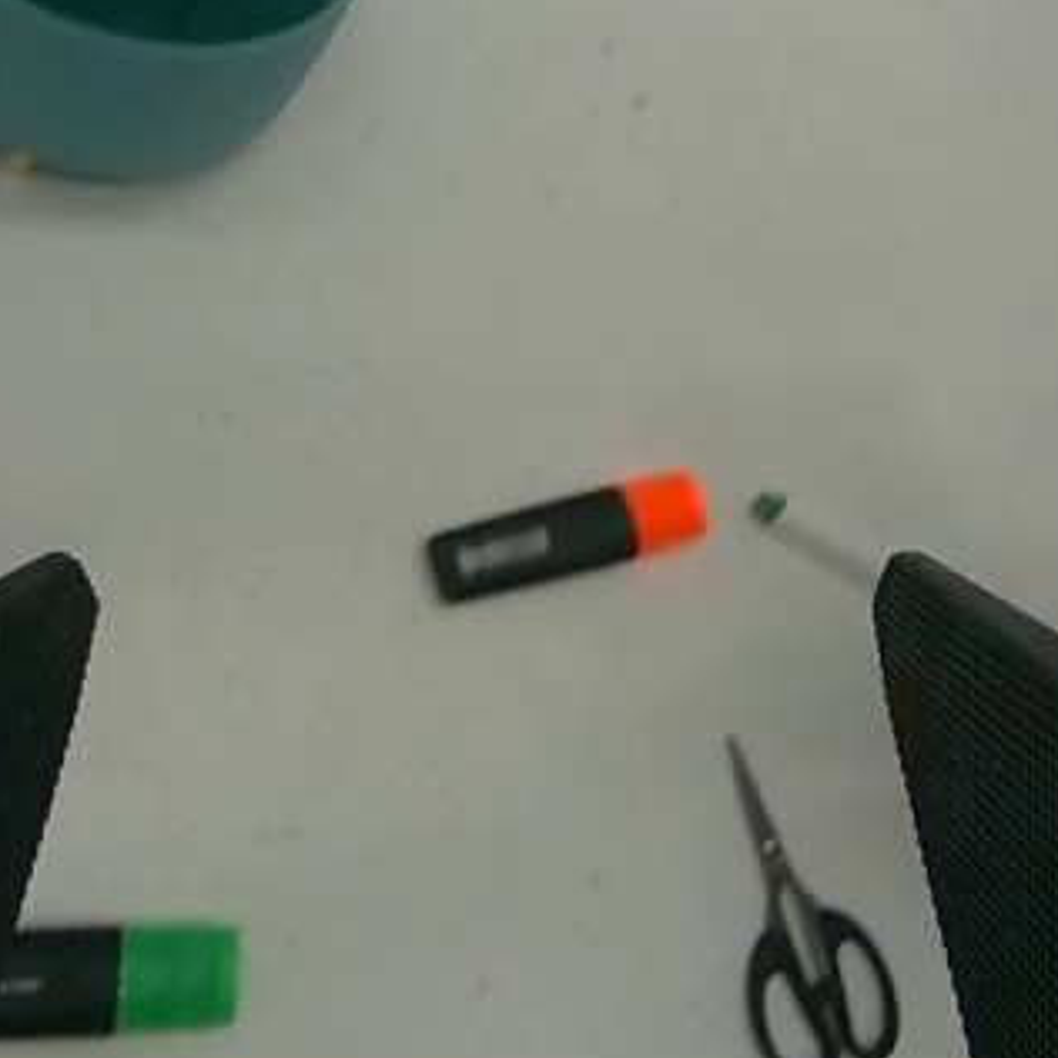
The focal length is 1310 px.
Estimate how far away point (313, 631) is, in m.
0.412
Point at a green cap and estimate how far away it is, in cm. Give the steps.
Location: (172, 972)
Opposite edges: (122, 979), (236, 979)
Size in pixels = 236 - 122 = 114 px
Physical size ~ 3.0 cm
Distance from the camera = focal length * physical size / size in pixels = 1310 * 3.0 / 114 = 34.5 cm
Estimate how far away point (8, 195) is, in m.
0.416
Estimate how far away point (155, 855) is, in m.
0.369
